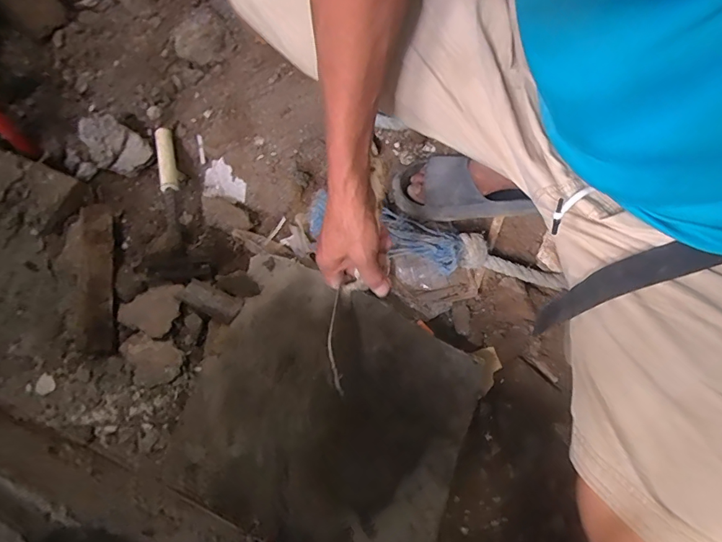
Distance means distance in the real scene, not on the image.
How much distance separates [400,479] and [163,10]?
0.883 metres

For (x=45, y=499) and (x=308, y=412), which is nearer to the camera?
(x=45, y=499)

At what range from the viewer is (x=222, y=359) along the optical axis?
2.222ft

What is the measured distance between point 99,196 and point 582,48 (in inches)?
31.76

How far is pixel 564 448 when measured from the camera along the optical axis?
62.5cm

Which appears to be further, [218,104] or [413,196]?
[218,104]

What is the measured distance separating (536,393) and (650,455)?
12.25 inches

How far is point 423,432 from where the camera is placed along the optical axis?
0.614 metres

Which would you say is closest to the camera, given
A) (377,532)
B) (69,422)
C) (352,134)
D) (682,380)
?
(682,380)

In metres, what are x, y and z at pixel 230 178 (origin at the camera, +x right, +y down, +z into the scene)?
(-0.233, -0.167, 0.827)

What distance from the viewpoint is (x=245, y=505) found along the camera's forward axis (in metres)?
0.616

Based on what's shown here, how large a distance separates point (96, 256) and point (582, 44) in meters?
0.740

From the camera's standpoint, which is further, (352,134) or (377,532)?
(377,532)

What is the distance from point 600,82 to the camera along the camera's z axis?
0.809 feet

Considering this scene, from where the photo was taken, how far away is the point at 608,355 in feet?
1.299

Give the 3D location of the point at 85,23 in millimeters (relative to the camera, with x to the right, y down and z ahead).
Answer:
(-489, -443, 842)

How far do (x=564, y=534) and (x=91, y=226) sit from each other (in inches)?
33.47

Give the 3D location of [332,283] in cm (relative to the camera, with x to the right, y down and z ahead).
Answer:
(-3.3, 1.6, 54.0)

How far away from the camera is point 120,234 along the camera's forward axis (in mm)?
805

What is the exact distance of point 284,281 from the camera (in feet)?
2.314

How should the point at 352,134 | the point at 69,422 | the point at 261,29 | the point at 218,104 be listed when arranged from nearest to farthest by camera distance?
the point at 352,134 → the point at 261,29 → the point at 69,422 → the point at 218,104

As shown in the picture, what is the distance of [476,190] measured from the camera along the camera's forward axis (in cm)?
68.2

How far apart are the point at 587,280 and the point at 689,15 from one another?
0.305 m
